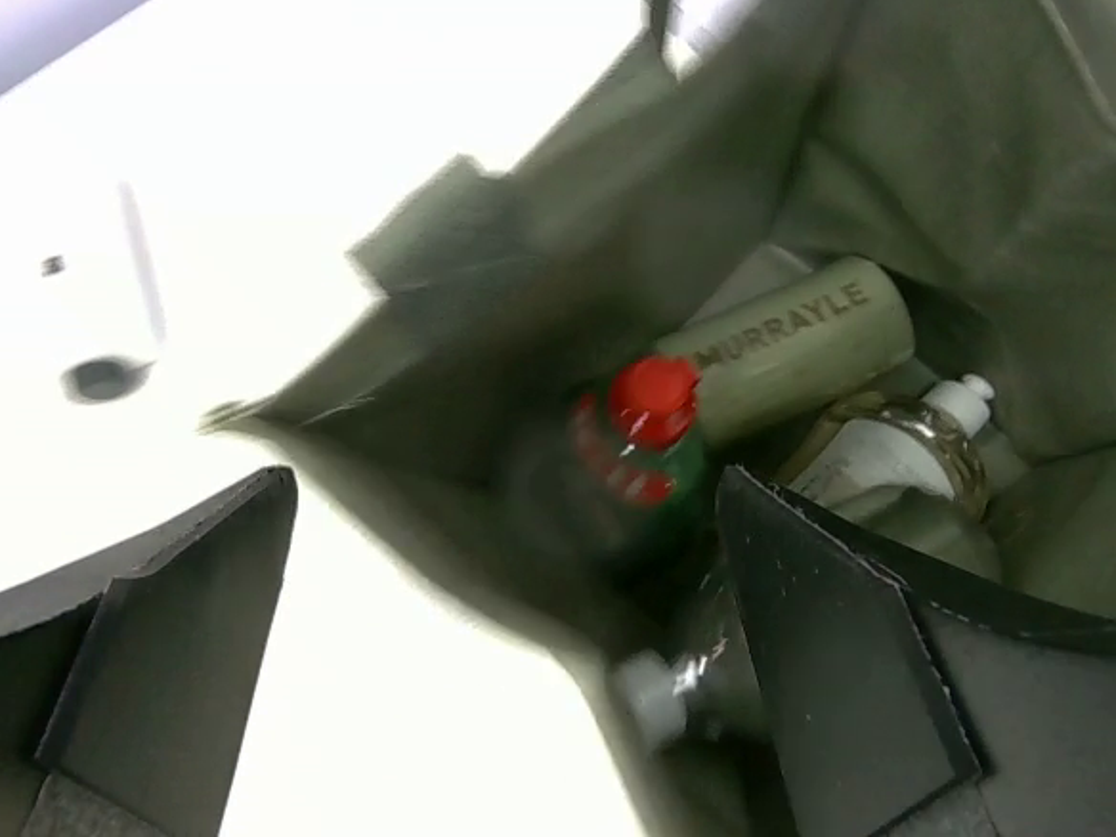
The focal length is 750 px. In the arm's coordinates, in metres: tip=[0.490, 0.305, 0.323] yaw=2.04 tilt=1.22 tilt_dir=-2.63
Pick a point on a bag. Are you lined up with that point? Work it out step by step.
Bag: pixel (964, 111)
Going straight down, the gripper lands at: (577, 598)
Error right in the image ≈ 0.151 m
Error up in the image ≈ 0.145 m
Image right, in the arm's axes = (cos(yaw), sin(yaw)) = (cos(2.04), sin(2.04)) = (-0.452, 0.892)
Image up, in the arm's axes = (-sin(yaw), cos(yaw)) = (-0.892, -0.452)
Move = error right × image right + error up × image up = 0.151 × (-0.452, 0.892) + 0.145 × (-0.892, -0.452) = (-0.198, 0.069) m
New position = tip + move = (0.490, 0.305) + (-0.198, 0.069) = (0.292, 0.374) m
Length of the move = √((-0.198)² + 0.069²) = 0.210 m
Lined up (within 0.02 m)? 0.210 ≥ 0.02, so no
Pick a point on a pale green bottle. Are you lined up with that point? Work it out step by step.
Pale green bottle: pixel (792, 350)
Going straight down, the gripper lands at: (577, 598)
Error right in the image ≈ 0.125 m
Error up in the image ≈ 0.124 m
Image right, in the arm's axes = (cos(yaw), sin(yaw)) = (cos(2.04), sin(2.04)) = (-0.452, 0.892)
Image up, in the arm's axes = (-sin(yaw), cos(yaw)) = (-0.892, -0.452)
Move = error right × image right + error up × image up = 0.125 × (-0.452, 0.892) + 0.124 × (-0.892, -0.452) = (-0.167, 0.055) m
New position = tip + move = (0.490, 0.305) + (-0.167, 0.055) = (0.323, 0.360) m
Length of the move = √((-0.167)² + 0.055²) = 0.176 m
Lined up (within 0.02 m)? 0.176 ≥ 0.02, so no
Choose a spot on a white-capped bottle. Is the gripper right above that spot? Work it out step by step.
White-capped bottle: pixel (916, 438)
Going straight down, the gripper lands at: (577, 598)
Error right in the image ≈ 0.182 m
Error up in the image ≈ 0.073 m
Image right, in the arm's axes = (cos(yaw), sin(yaw)) = (cos(2.04), sin(2.04)) = (-0.452, 0.892)
Image up, in the arm's axes = (-sin(yaw), cos(yaw)) = (-0.892, -0.452)
Move = error right × image right + error up × image up = 0.182 × (-0.452, 0.892) + 0.073 × (-0.892, -0.452) = (-0.147, 0.129) m
New position = tip + move = (0.490, 0.305) + (-0.147, 0.129) = (0.343, 0.434) m
Length of the move = √((-0.147)² + 0.129²) = 0.196 m
Lined up (within 0.02 m)? 0.196 ≥ 0.02, so no
